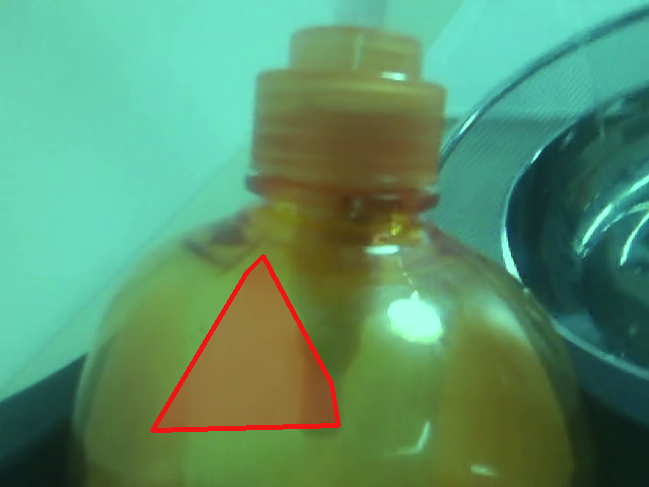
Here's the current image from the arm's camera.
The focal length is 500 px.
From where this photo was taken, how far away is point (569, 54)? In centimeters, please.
24.5 cm
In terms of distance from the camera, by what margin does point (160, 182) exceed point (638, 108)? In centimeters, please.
31.5 cm
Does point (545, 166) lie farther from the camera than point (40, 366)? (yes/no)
no
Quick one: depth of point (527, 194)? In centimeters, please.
22.1 cm
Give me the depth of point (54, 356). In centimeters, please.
48.6 cm
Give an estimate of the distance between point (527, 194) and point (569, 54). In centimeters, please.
7.9 cm
